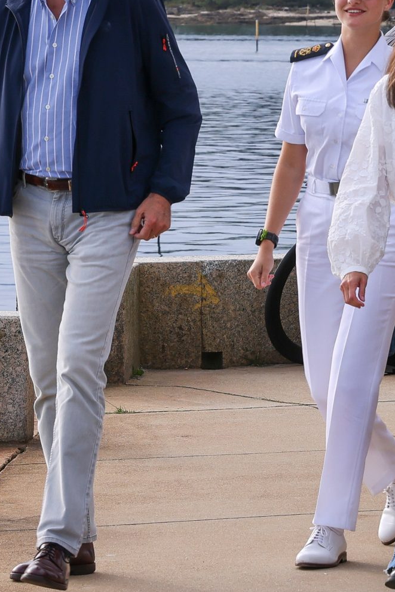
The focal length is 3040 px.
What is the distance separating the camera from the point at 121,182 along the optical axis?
372 inches

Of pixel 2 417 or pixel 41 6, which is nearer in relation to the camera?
pixel 41 6

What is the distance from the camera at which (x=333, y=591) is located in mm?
9356

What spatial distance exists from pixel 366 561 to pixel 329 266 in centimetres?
101

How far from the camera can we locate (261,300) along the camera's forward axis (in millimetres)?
16752

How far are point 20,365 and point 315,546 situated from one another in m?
3.96

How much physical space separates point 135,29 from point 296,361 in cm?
715

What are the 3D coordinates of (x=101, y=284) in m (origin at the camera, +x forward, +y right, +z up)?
(9.45, -0.30, 0.04)

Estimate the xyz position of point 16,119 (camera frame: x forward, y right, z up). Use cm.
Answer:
(957, -57, 55)

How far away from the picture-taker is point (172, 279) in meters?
16.6

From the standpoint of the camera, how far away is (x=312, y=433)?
45.1 feet

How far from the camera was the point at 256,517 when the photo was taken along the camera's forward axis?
1104 centimetres

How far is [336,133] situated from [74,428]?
1.68 m

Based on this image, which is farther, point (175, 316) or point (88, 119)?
point (175, 316)

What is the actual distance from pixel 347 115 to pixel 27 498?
231 cm

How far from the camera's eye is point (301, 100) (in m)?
10.5

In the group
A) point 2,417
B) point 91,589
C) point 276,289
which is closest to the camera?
point 91,589

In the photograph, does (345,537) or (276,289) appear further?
(276,289)

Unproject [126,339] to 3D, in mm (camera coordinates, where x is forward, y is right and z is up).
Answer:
(15962, -373, -227)

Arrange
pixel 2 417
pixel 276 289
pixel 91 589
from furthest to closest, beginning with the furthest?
pixel 276 289 > pixel 2 417 > pixel 91 589

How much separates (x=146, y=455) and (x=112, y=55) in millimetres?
3692

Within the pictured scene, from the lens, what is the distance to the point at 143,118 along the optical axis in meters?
9.72

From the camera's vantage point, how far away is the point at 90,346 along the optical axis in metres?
9.37
